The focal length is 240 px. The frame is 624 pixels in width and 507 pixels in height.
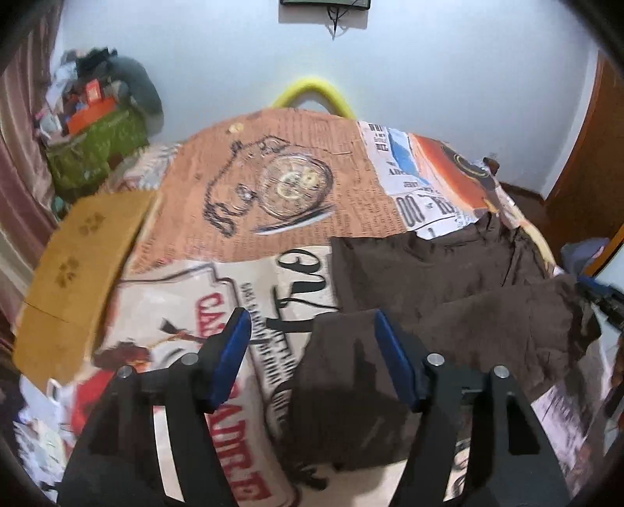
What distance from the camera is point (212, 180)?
442 millimetres

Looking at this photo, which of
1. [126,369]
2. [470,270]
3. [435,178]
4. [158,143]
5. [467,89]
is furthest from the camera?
[158,143]

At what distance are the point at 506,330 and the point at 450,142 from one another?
1.446 m

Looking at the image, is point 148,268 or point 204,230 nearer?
point 148,268

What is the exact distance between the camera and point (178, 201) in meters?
0.408

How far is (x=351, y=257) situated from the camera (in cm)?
27.4

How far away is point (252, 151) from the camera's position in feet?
1.525

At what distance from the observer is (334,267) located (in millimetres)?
283

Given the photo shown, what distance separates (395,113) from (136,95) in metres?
1.376

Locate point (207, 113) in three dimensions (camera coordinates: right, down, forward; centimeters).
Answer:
(-55.4, -73.7, 103.0)

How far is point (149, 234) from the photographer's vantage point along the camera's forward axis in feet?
1.202

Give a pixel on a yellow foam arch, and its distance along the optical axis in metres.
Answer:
(312, 92), 0.998 metres

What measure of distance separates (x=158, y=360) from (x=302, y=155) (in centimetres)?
44.2

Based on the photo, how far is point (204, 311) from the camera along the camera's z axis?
0.974 feet

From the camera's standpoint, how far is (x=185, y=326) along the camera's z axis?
0.906ft

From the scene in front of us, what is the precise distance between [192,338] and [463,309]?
312 millimetres

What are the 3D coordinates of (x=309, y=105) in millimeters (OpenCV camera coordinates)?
(-15, -747, 1059)

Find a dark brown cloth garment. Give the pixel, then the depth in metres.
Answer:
[449,289], 0.238 metres

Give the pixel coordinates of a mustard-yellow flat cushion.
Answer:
[78,265]

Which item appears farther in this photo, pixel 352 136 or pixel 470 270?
pixel 352 136
